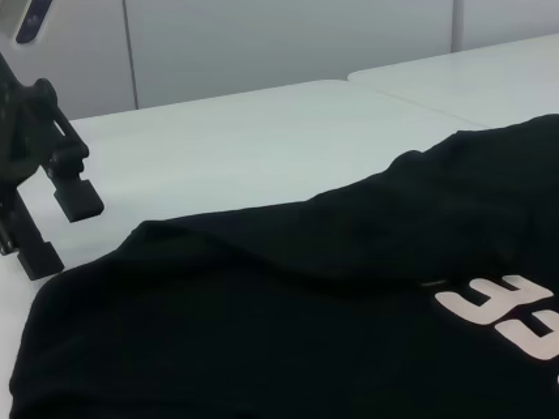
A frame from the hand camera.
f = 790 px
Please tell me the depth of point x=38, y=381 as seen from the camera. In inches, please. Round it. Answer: Approx. 14 inches.
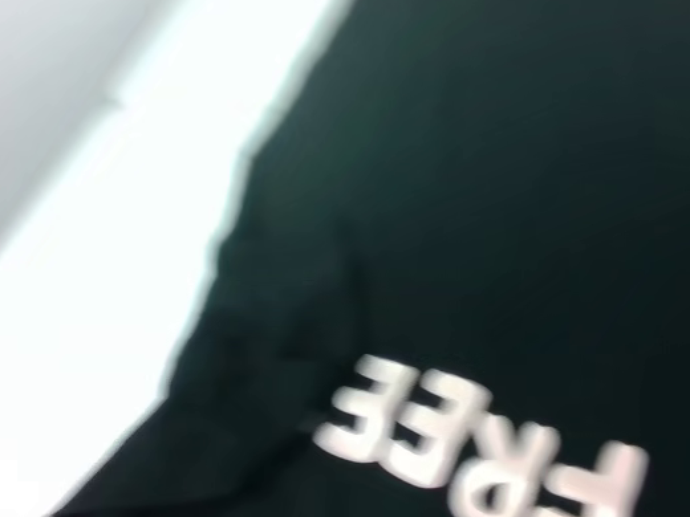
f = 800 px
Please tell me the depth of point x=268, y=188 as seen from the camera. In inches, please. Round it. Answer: Approx. 22 inches.
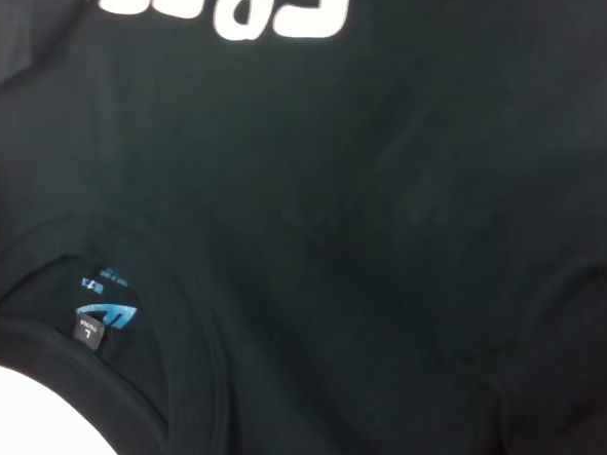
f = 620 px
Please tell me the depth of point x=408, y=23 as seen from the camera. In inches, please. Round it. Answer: Approx. 10 inches.
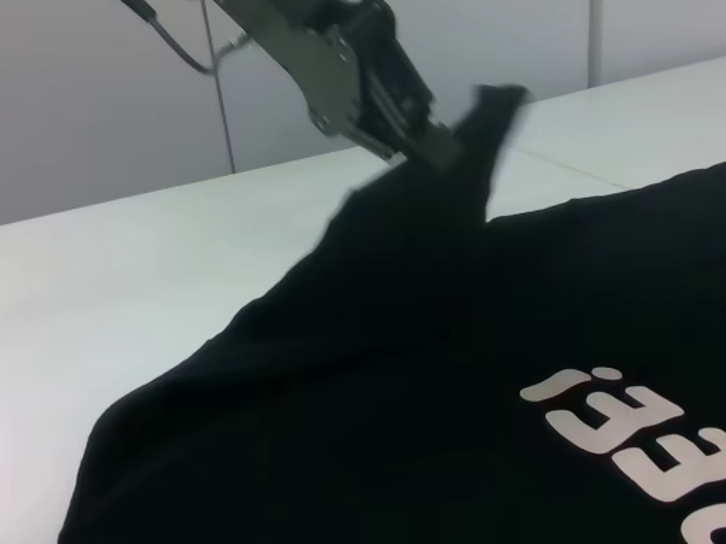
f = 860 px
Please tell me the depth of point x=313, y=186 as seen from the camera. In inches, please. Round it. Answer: Approx. 29 inches.
